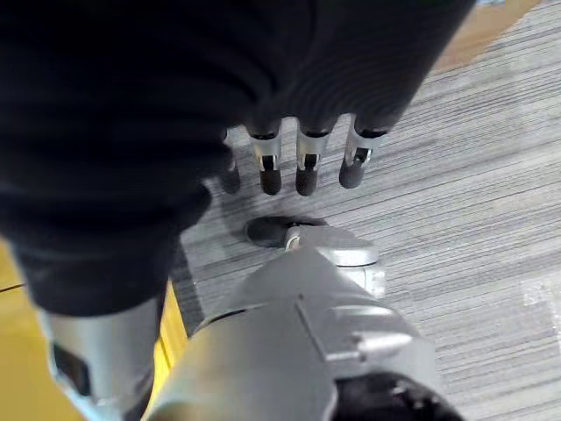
The extra depth of point x=247, y=218 over point x=308, y=74 is 50.7 cm.
A string stretched from point x=262, y=275 to point x=545, y=53 would measure 75.7 cm.
In camera coordinates, point x=491, y=371 has a depth of 59.2 cm.
The distance between the camera and point x=536, y=187 comes out to 56.2 cm.
The distance between the camera and point x=78, y=327 comes out to 6.5 cm.
